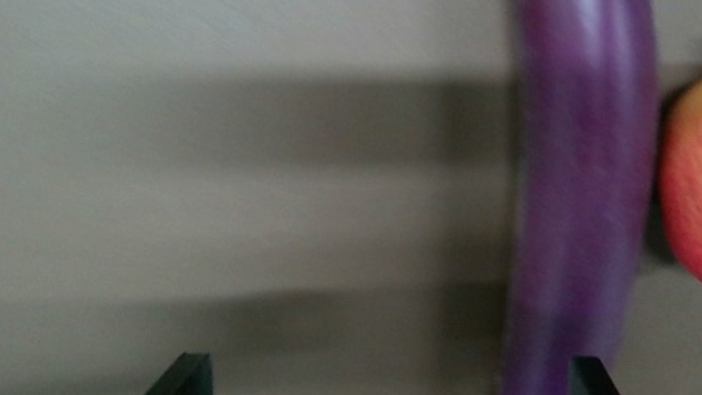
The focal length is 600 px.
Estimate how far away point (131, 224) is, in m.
0.19
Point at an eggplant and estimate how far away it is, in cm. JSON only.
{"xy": [581, 198], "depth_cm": 16.6}
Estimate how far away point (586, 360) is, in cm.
14.5
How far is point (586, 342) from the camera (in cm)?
17.5
